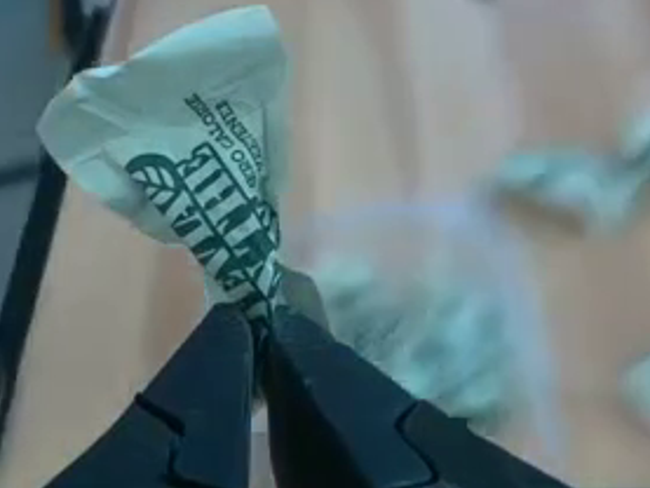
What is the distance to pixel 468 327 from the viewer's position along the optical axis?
0.811 feet

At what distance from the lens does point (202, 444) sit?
2.64 inches

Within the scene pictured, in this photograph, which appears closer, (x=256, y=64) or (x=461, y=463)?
(x=461, y=463)

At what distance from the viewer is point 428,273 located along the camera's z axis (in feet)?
0.92

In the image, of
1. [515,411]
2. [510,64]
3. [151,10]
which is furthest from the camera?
[151,10]

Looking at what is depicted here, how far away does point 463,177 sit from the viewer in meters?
0.34

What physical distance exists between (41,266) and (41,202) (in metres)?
0.05

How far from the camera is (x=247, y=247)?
107 millimetres

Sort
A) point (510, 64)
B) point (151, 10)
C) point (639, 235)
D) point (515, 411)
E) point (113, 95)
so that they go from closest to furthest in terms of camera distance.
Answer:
1. point (113, 95)
2. point (515, 411)
3. point (639, 235)
4. point (510, 64)
5. point (151, 10)

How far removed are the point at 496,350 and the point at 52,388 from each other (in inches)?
7.63

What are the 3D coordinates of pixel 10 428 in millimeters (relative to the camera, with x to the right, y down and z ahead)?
(-137, 81, 321)

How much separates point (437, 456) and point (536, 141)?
0.29m

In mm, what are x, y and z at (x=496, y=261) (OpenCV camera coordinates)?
(64, 6, 308)

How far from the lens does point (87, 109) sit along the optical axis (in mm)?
103

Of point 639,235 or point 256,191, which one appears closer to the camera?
point 256,191

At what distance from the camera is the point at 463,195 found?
0.33 meters

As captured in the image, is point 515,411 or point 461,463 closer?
point 461,463

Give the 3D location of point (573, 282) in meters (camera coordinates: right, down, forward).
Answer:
(0.088, 0.014, 0.294)

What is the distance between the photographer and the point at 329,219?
0.34 metres

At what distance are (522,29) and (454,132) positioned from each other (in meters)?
0.07

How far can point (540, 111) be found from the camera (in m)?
0.34

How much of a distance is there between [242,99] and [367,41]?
311 millimetres

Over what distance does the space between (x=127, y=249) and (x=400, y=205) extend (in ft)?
0.43
